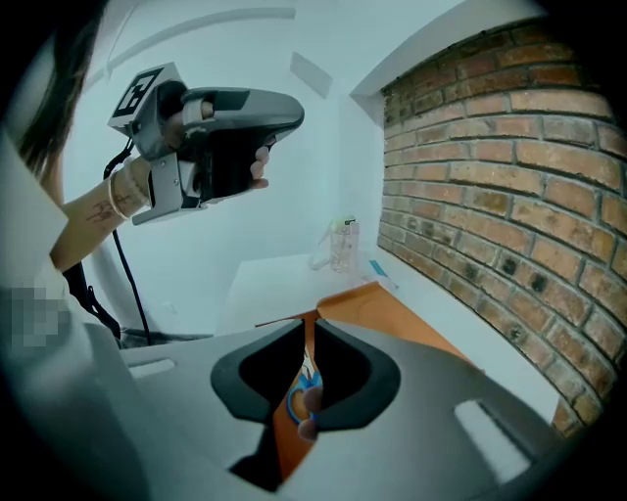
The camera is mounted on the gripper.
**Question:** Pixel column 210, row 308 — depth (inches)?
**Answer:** 28.2 inches

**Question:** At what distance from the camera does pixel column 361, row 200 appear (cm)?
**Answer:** 59.9 centimetres

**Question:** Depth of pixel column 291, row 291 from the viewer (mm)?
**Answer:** 400 millimetres

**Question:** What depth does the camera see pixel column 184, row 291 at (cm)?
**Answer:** 66.5 centimetres

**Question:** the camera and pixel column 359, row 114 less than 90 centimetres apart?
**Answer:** yes

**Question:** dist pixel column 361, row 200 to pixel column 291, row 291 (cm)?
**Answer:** 46.7 centimetres

